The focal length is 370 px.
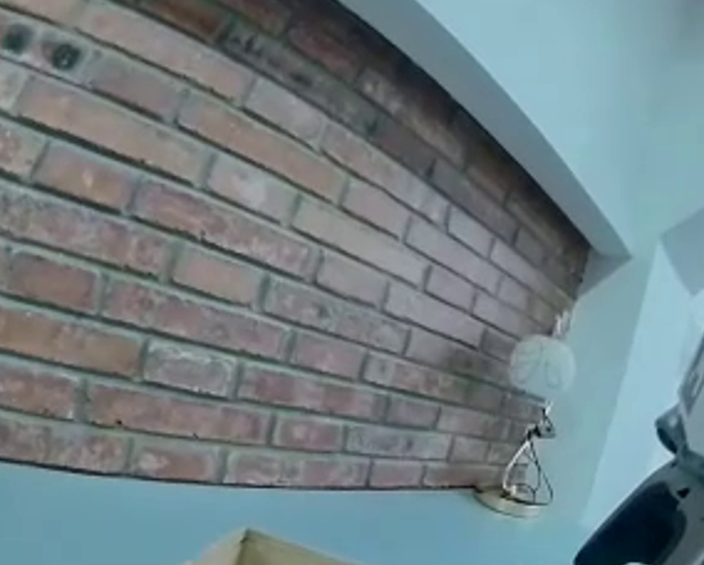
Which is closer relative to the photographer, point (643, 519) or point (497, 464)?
point (643, 519)

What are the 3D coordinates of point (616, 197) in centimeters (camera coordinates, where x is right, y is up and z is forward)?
(57.5, 23.8, 74.2)

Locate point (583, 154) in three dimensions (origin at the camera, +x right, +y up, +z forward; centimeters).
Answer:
(43.3, 28.7, 67.4)

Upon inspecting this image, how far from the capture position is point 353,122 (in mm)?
613

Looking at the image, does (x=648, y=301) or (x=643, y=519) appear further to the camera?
(x=648, y=301)

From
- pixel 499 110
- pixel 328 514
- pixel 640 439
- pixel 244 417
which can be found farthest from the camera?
pixel 640 439

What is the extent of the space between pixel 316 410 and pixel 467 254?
40.2 centimetres

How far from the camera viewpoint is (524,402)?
810 mm

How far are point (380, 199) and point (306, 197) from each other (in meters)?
0.122

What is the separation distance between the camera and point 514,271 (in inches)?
30.96

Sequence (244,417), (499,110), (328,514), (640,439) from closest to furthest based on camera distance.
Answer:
(328,514)
(244,417)
(499,110)
(640,439)

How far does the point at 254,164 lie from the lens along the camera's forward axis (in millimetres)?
550

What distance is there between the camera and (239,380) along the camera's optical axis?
0.531 metres

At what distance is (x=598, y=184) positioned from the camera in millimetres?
702

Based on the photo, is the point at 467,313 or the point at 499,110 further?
the point at 467,313

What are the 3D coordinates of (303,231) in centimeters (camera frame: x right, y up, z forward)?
(-6.9, 7.2, 58.0)

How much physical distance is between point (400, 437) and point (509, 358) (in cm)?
32.3

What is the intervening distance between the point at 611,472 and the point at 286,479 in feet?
2.478

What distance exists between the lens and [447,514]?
21.69 inches

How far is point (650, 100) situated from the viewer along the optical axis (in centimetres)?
83.8

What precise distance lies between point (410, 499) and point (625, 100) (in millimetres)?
1039

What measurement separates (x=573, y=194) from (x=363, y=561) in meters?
0.772

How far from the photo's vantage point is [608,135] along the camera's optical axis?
72.4 cm
